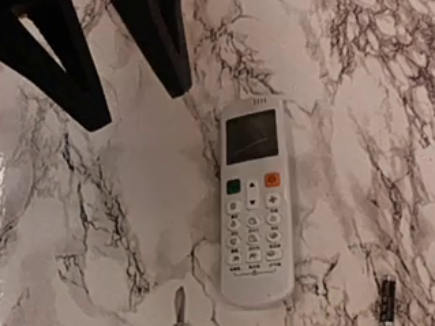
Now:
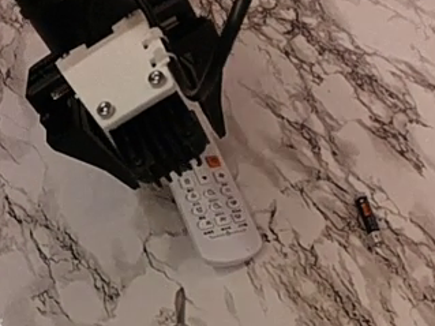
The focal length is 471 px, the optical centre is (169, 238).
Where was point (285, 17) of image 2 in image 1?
[416, 60]
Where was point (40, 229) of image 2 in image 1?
[90, 186]
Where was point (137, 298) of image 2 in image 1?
[165, 301]
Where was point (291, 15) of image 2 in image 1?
[421, 61]
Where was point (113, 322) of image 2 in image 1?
[132, 317]
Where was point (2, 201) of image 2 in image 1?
[60, 137]
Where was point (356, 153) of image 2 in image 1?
[432, 236]
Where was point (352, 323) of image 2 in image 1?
out of view
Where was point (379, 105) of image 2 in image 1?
out of view
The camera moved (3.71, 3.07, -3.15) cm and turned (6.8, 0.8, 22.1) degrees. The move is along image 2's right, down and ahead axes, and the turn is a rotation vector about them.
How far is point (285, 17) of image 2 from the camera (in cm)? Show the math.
Match in image 1: (416, 60)
Lens distortion: too large to triangulate
Depth ~ 43.5 cm
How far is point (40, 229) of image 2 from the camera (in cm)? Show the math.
Match in image 1: (90, 186)
Lens distortion: small
With the camera's turn undone = (90, 186) rotated by (-6.8, -0.8, -22.1) degrees = (80, 275)
Disparity in y = 275 - 229 = 46 px
Pixels from centre = 275 - 238 = 37 px
Depth = (focal length * move down - pixels from centre * move ahead) / disparity = (471 * 3.07 - 37 * (-3.15)) / 46 = (1445.97 - (-116.55)) / 46 = 1562.52 / 46 = 34.0 cm
